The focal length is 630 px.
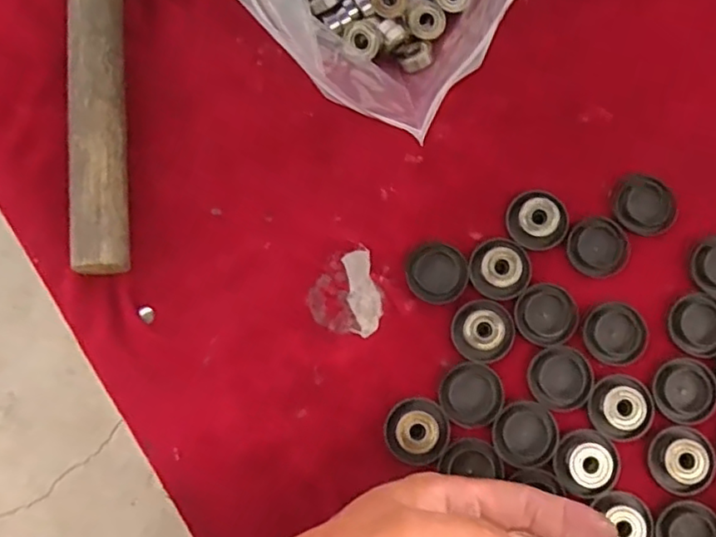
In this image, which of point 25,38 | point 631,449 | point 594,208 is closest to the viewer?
point 631,449

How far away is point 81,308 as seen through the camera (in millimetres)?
359

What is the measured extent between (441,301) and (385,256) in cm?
4.0

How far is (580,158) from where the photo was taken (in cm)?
35.4

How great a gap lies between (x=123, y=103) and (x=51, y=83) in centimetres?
7.2

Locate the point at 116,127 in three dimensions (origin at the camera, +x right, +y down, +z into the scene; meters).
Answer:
(-0.132, -0.077, 0.356)

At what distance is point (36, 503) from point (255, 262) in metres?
0.947

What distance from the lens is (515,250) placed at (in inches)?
13.34

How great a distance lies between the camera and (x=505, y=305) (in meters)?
0.334

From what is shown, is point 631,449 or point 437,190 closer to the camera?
point 631,449

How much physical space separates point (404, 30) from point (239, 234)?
150 millimetres

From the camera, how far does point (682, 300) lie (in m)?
0.326

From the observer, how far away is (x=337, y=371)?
34.0 centimetres

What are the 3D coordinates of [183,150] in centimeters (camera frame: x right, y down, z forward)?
(-9.8, -6.7, 36.7)

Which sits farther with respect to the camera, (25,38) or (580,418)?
(25,38)

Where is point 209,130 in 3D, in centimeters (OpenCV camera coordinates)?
(-8.6, -8.0, 37.3)

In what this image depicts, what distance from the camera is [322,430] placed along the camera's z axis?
0.333 metres

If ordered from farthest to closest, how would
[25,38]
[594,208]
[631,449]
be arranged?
[25,38], [594,208], [631,449]

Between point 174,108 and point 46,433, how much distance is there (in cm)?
87.2

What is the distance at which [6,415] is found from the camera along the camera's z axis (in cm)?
105.0

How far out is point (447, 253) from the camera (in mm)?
344

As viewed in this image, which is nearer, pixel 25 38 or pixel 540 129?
pixel 540 129

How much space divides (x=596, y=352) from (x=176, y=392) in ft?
0.740
